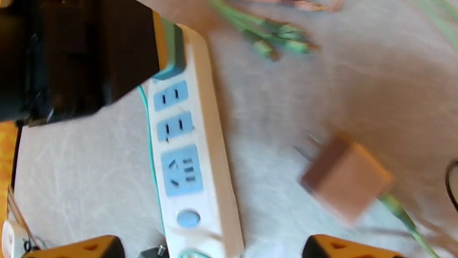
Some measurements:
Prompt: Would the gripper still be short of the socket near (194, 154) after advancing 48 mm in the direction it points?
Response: Yes.

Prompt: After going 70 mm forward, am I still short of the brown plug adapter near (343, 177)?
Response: No.

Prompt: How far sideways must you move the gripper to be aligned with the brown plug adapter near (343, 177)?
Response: Right 70 mm.

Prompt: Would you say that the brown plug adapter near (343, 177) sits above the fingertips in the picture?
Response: Yes.

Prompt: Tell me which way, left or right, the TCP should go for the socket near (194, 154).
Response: Left.

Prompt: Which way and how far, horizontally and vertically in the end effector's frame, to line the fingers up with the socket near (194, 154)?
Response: Left 15 mm and down 28 mm.

